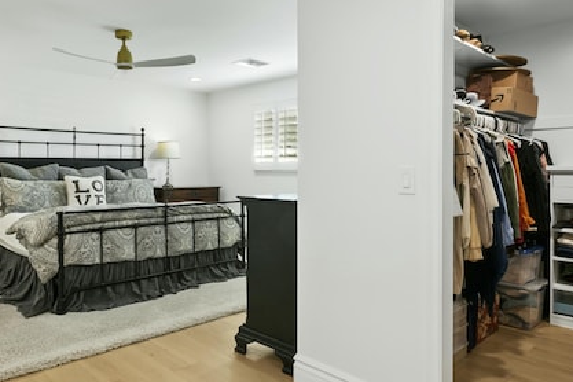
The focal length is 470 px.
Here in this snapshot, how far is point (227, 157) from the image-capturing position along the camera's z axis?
7061 millimetres

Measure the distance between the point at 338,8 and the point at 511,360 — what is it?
2227 millimetres

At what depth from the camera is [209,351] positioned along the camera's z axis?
111 inches

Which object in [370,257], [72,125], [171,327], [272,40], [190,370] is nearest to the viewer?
[370,257]

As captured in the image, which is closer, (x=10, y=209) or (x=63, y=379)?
(x=63, y=379)

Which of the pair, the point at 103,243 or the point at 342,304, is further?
the point at 103,243

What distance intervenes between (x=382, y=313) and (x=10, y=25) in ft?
12.4

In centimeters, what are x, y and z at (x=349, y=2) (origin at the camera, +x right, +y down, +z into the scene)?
(28, -86, 220)

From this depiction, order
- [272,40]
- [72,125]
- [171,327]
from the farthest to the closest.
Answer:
[72,125] > [272,40] > [171,327]

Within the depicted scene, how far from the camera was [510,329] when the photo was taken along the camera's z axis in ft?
11.1

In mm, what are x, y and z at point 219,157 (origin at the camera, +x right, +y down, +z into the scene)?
(-1047, -512, 7190)

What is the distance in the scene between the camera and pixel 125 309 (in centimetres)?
356

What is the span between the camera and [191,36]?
4314 mm

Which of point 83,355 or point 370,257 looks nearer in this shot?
point 370,257

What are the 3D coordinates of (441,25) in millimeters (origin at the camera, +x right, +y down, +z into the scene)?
(598, -639, 1885)

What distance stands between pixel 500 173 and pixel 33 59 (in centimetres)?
477

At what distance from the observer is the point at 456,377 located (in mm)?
2567

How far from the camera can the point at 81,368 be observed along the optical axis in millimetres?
2530

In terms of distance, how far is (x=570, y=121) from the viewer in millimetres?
3756

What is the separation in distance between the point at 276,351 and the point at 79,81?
4.73m

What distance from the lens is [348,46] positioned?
2.21 m

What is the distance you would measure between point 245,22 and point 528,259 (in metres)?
2.86

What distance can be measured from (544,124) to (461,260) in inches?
86.6
